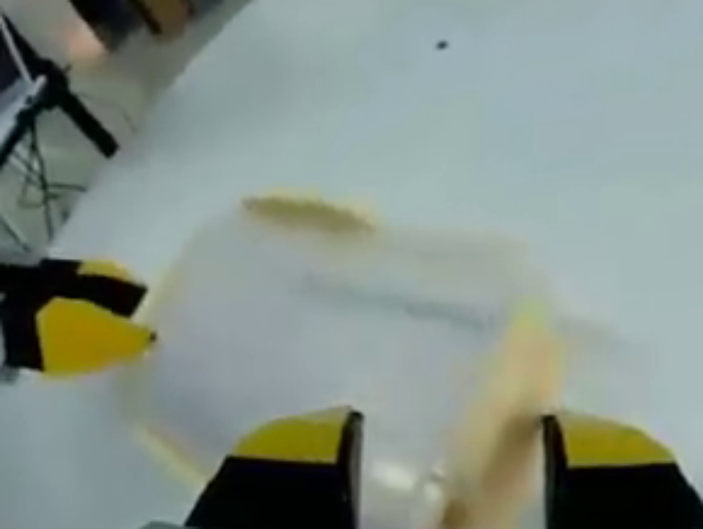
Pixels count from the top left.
Which is the far one, pixel (175,209) or pixel (512,260)? Return JSON.
=> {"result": "pixel (175,209)"}
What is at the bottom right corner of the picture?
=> A black and yellow gripper finger
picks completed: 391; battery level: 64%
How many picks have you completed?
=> I have completed 391 picks.
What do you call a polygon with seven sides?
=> A heptagon
How far into the scene is pixel (459,323), counting from the camera, in centimeters? Return JSON.
=> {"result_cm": 22.3}
Is the point located at (350,350) out past 10 cm from the camera? Return JSON.
=> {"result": true}
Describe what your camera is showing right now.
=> Black and yellow gripper fingers reach over a white surface holding a blurry, pale see-through item with yellowish edges, with a dark stand and cables on the floor at the upper left.
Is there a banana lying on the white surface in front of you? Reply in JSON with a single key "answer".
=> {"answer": "no"}
